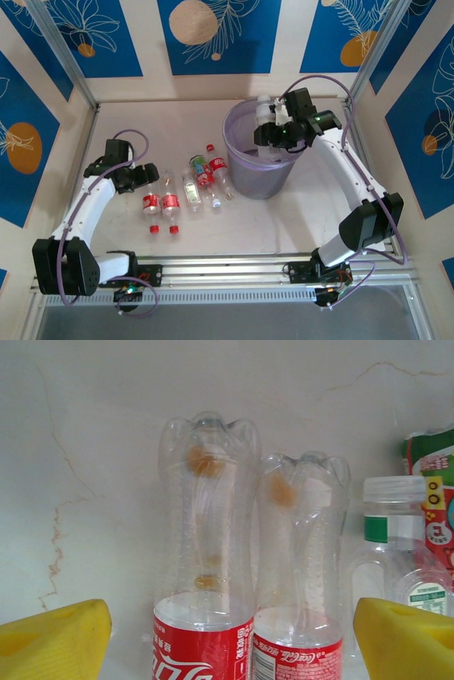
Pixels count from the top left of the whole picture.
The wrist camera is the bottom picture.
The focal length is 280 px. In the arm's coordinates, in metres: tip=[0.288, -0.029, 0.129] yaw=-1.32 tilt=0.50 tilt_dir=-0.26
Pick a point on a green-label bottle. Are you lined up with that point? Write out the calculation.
Green-label bottle: at (400, 553)
Going straight down, the gripper lands at: (198, 564)
Gap right in the picture: about 0.143 m
Gap up in the picture: about -0.001 m
Picture right, in the arm's axes = (cos(yaw), sin(yaw)) = (cos(-1.32), sin(-1.32)) = (0.248, -0.969)
Picture up, in the arm's axes = (-sin(yaw), cos(yaw)) = (0.969, 0.248)
Move = gap right * picture right + gap up * picture up = 0.143 * (0.248, -0.969) + (-0.001) * (0.969, 0.248) = (0.034, -0.139) m
Goal = tip + move = (0.288, -0.029) + (0.034, -0.139) = (0.322, -0.168) m
Distance to move = sqrt(0.034^2 + (-0.139)^2) = 0.143 m
Lined up (within 0.02 m)? 0.143 >= 0.02, so no
